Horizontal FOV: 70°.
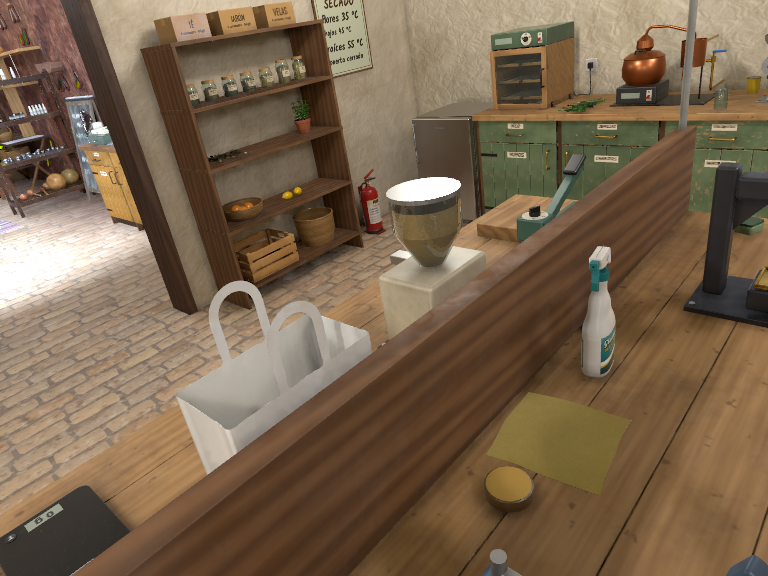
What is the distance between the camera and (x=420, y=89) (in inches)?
193.91

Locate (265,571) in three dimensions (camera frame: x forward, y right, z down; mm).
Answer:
(681, -148, 353)

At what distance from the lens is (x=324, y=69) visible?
378.3 cm

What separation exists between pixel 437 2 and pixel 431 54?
1.317 feet

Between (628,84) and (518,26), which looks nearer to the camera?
(628,84)

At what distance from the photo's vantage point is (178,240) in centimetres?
357.4

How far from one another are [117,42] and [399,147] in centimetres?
250.7

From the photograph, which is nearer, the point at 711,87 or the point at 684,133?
the point at 684,133

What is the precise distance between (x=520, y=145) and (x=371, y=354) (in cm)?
331.1

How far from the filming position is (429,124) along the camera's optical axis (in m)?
4.272

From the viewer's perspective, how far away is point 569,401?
107.8 cm

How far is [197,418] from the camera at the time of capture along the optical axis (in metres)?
0.756

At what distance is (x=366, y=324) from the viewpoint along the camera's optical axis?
147.2 centimetres

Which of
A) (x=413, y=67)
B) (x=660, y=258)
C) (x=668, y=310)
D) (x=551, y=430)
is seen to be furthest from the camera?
(x=413, y=67)

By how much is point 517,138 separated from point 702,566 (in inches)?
133.59

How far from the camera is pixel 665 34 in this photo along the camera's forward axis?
3.488 meters

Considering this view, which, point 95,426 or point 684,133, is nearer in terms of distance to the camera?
point 684,133

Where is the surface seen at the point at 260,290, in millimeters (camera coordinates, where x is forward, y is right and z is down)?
(3915, -884, 18)

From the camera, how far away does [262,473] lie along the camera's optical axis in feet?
2.116

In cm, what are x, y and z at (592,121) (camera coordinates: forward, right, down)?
(339.8, 129.6, -103.5)

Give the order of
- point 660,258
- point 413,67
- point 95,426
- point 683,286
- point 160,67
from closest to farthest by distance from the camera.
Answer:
1. point 683,286
2. point 660,258
3. point 95,426
4. point 160,67
5. point 413,67

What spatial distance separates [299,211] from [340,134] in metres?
0.692

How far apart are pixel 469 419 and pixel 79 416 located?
258.0cm
